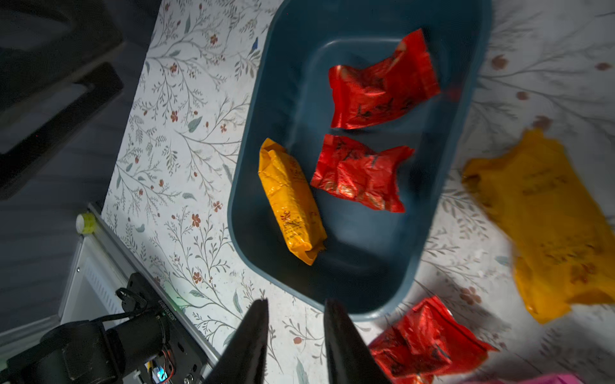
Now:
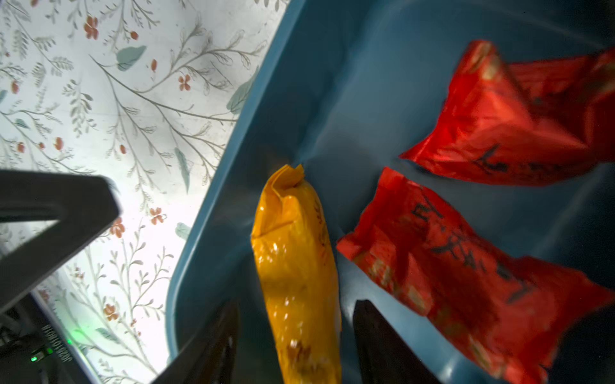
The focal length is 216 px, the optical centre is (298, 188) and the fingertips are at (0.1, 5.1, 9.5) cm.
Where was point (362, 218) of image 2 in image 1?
[316, 162]
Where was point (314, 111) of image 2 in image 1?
[285, 118]
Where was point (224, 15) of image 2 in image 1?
[238, 88]
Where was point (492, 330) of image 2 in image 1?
[370, 183]
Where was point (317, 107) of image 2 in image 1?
[287, 117]
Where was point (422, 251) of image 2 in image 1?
[341, 164]
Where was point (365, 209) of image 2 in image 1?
[317, 157]
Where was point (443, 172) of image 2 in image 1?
[351, 127]
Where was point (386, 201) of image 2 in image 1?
[328, 150]
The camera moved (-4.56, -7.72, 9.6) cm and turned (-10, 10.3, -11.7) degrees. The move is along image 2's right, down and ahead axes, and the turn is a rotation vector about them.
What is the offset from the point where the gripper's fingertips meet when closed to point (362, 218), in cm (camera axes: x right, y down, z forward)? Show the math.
In image 1: (316, 162)
Lens distortion: small
Corrected for the turn = (316, 162) rotated by (10, -10.3, 11.7) degrees = (286, 123)
Disparity in y = 123 - 218 = -95 px
Pixels from centre = 123 - 188 = -65 px
Depth = (focal length × move down - pixels from centre × move ahead) / disparity = (216 × (-7.72) - (-65) × 9.6) / (-95) = (-1667.52 - (-624)) / (-95) = -1043.52 / (-95) = 11.0 cm
Right of the camera = (x - centre x) × depth / focal length = (362 - 298) × 11.0 / 216 = 3.3 cm
Down from the camera = (y - centre y) × depth / focal length = (218 - 188) × 11.0 / 216 = 1.5 cm
Offset = (right, down, depth) - fingertips = (3.3, 1.5, 11.0) - (0.1, 5.1, 9.5) = (3.2, -3.6, 1.5) cm
Would the fingertips close on that exact spot? no
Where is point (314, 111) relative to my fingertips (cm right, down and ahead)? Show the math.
In image 1: (285, 118)
Lens distortion: small
Corrected for the turn = (285, 118) rotated by (10, -10.3, 11.7) degrees = (263, 66)
Disparity in x = 263 - 314 = -51 px
Pixels from centre = 263 - 298 = -35 px
Depth = (focal length × move right - pixels from centre × move ahead) / disparity = (216 × (-4.56) - (-35) × 9.6) / (-51) = (-984.96 - (-336)) / (-51) = -648.96 / (-51) = 12.7 cm
Right of the camera ≈ 0.9 cm
Down from the camera ≈ -4.2 cm
Offset = (right, down, depth) - fingertips = (0.9, -4.2, 12.7) - (0.1, 5.1, 9.5) = (0.8, -9.3, 3.2) cm
Would the fingertips close on that exact spot? no
